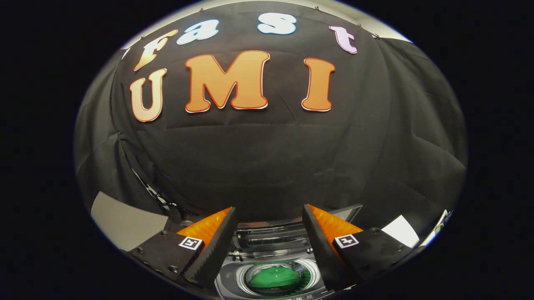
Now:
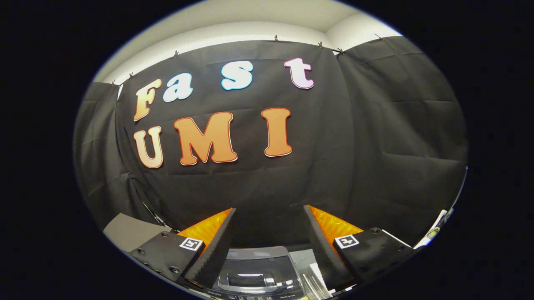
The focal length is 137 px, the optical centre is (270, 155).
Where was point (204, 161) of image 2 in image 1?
[220, 106]
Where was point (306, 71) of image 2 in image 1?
[350, 39]
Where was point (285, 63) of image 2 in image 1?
[330, 27]
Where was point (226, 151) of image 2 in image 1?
[254, 94]
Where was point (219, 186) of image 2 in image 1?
[236, 142]
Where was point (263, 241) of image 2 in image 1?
[274, 214]
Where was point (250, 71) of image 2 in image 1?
[293, 23]
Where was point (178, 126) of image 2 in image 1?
[191, 64]
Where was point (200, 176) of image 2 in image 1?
[210, 128]
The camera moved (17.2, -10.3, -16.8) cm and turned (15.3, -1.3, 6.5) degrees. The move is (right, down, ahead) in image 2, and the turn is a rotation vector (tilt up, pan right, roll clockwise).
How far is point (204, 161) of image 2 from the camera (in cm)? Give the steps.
Match in image 1: (220, 106)
Lens distortion: too large to triangulate
Depth ≈ 75.9 cm
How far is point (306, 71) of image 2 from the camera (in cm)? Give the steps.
Match in image 1: (350, 39)
Lens distortion: too large to triangulate
Depth ≈ 76.7 cm
